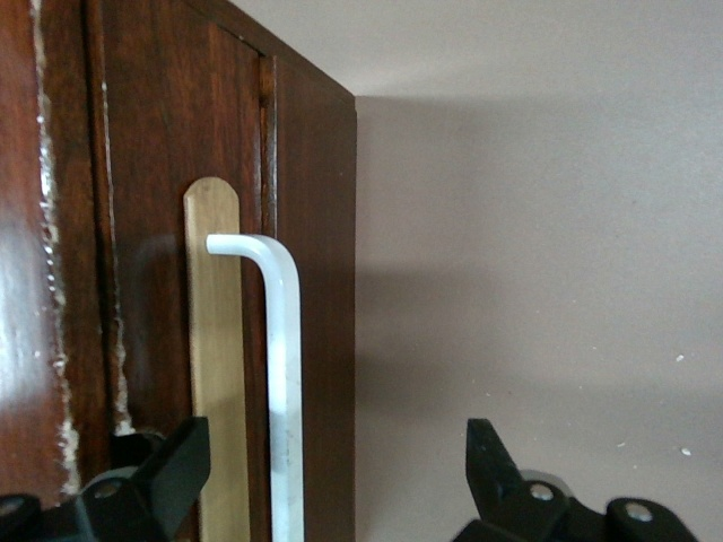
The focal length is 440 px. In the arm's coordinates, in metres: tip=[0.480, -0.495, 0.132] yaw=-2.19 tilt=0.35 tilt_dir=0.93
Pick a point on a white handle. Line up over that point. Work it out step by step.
White handle: pixel (284, 373)
Going straight down, the gripper lands at: (422, 350)
Offset right in the picture ≈ -0.013 m
Offset up in the picture ≈ 0.029 m, after correcting for the viewing angle (in raw pixels, the point is below the landing spot)
Picture right, in the arm's axes = (cos(yaw), sin(yaw)) = (cos(-2.19), sin(-2.19)) = (-0.580, -0.814)
Picture up, in the arm's axes = (-sin(yaw), cos(yaw)) = (0.814, -0.580)
Move = offset right * picture right + offset up * picture up = -0.013 * (-0.580, -0.814) + 0.029 * (0.814, -0.580) = (0.031, -0.006) m
New position = tip + move = (0.480, -0.495) + (0.031, -0.006) = (0.511, -0.501) m
Distance to move = sqrt(0.031^2 + (-0.006)^2) = 0.032 m
Lined up to begin with (within 0.02 m)? 0.032 >= 0.02, so no
